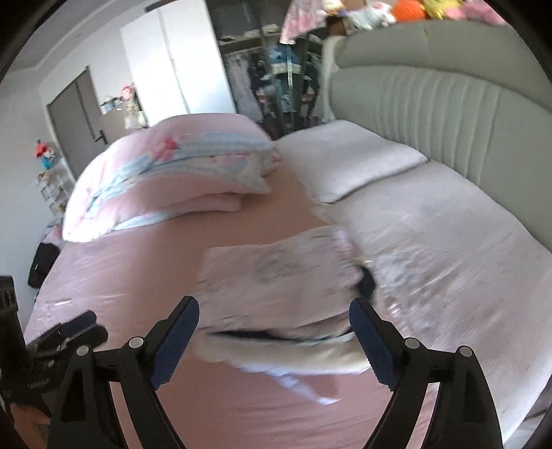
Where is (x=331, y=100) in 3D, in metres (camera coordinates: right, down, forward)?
(0.328, -0.795, 1.033)

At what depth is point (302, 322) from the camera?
0.188m

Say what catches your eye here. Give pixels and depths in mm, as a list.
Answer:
- white waffle-textured pillow [449, 249]: 313 mm
- folded pink printed garment [276, 276]: 235 mm
- ribbed grey-green padded headboard [431, 104]: 428 mm

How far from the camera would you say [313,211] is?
0.560 metres

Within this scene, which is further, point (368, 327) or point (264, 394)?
point (264, 394)

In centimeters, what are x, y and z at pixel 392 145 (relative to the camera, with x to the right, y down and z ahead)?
(41.4, -32.0, 61.9)

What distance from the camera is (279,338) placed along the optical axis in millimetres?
197

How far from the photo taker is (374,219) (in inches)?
17.70

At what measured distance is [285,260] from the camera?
243mm

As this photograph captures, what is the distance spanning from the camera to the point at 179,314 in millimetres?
88

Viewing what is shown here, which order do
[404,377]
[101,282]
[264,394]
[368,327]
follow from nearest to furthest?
[404,377]
[368,327]
[264,394]
[101,282]

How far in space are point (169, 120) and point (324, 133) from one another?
2.151 feet

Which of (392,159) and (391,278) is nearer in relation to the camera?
(391,278)

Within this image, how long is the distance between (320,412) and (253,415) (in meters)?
0.099

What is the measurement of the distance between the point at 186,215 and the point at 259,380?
592 mm

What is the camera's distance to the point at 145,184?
585 millimetres

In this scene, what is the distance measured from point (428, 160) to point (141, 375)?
0.787 meters

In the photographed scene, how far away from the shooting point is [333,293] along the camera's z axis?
0.646ft
